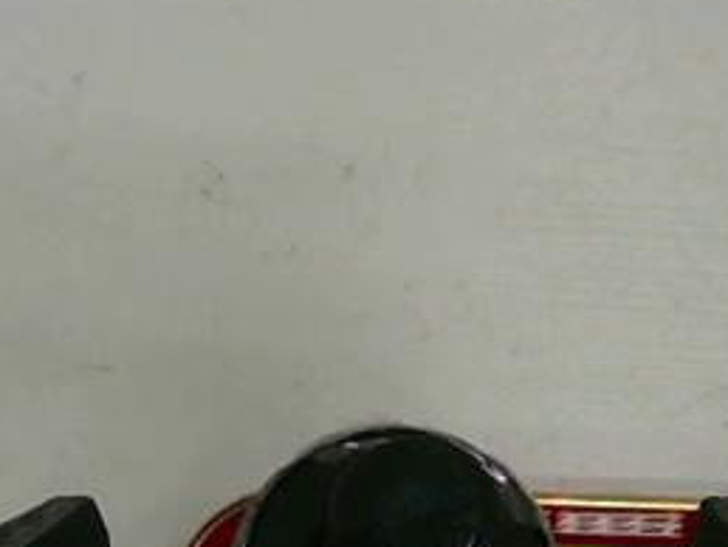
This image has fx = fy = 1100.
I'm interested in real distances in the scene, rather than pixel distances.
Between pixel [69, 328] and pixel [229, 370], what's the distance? The distance is about 5 cm.
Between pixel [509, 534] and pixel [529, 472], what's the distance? The distance is about 13 cm.
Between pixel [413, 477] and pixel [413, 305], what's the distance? The distance is about 18 cm.
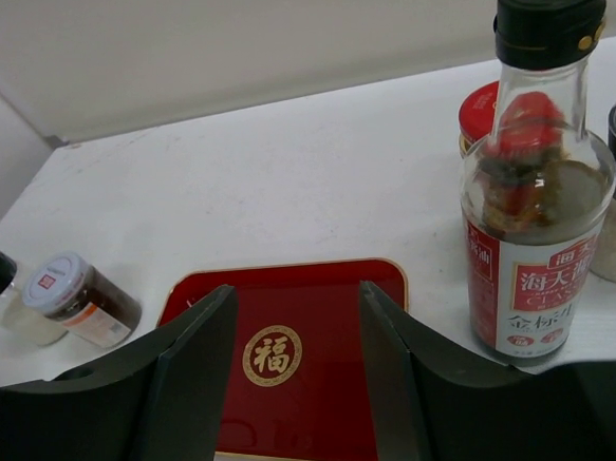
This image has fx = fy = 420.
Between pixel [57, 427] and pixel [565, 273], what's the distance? The distance is about 21 cm.
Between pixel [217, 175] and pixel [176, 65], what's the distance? The distance is about 22 cm.
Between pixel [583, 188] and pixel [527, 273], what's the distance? The distance is about 5 cm.
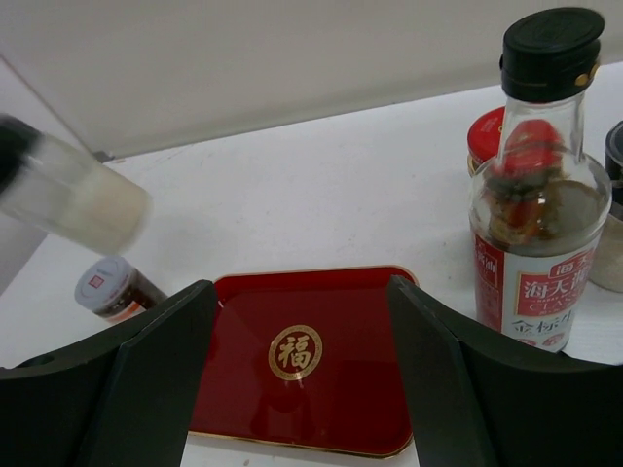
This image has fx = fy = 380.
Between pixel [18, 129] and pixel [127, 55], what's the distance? The distance is about 47 cm.
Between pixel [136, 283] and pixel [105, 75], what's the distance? The distance is about 48 cm.
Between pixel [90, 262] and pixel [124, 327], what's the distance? The distance is about 58 cm.
